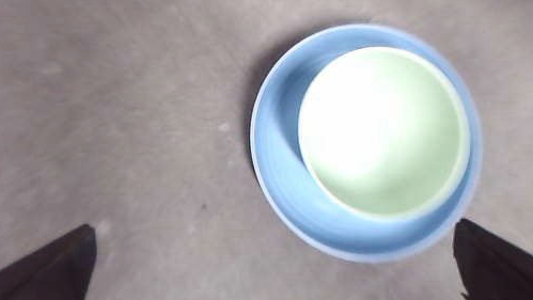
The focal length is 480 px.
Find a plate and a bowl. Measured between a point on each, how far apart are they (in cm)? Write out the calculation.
Plate: pixel (280, 140), depth ≈ 41.8 cm
Bowl: pixel (386, 132), depth ≈ 43.6 cm
Gap in the image plane ≈ 9.5 cm
Depth gap = 43.6 − 41.8 = 1.8 cm
Total distance = √(gap in the image plane² + depth gap²) = √(9.5² + 1.8²) = 9.7 cm
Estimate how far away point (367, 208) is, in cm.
37.6
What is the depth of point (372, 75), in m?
0.427
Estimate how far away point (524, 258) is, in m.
0.098
